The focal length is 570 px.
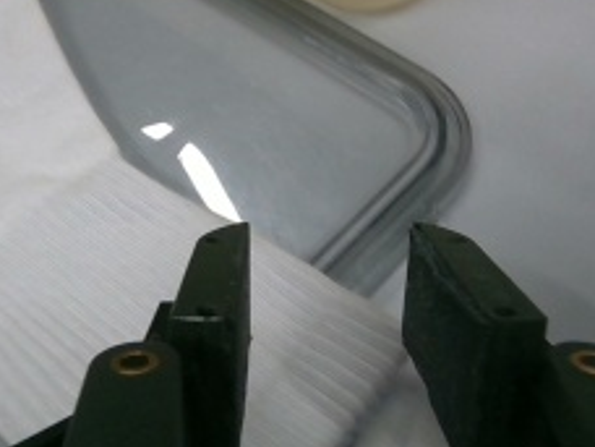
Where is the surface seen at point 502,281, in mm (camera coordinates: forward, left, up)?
(79, -28, -8)

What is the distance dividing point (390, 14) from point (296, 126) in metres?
0.06

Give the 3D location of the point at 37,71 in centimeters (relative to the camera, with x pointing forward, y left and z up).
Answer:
(18.5, 8.6, 5.0)

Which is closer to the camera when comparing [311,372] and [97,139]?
[311,372]

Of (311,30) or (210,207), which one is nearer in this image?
(210,207)

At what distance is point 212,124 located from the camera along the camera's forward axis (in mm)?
170

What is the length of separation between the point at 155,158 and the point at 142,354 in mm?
105

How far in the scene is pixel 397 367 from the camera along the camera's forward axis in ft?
0.40

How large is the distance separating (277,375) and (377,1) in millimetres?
125

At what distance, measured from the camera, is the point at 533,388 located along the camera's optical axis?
7.1cm

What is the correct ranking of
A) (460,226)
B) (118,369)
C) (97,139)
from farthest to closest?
(97,139)
(460,226)
(118,369)

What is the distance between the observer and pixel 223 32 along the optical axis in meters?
0.19

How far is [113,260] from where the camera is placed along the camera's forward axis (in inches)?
5.73

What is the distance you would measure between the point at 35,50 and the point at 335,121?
106 millimetres

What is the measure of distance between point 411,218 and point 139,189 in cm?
7.5

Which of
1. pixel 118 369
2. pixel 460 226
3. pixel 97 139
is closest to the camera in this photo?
pixel 118 369

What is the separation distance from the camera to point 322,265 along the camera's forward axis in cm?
14.3

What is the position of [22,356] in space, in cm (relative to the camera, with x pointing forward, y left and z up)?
(12.8, 6.3, -3.1)

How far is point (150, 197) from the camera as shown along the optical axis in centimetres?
15.8

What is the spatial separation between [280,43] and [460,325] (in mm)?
132

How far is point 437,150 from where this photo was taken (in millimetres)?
156

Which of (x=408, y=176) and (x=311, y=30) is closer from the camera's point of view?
(x=408, y=176)

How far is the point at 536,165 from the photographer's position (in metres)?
0.15
